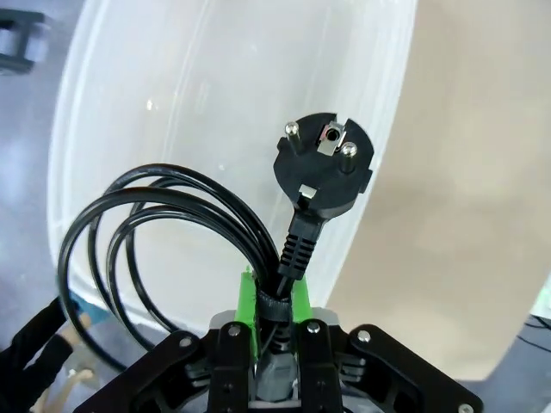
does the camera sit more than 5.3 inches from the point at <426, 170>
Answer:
Yes
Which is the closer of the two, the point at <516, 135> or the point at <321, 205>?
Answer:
The point at <321, 205>
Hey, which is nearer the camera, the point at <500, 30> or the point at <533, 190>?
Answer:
The point at <500, 30>
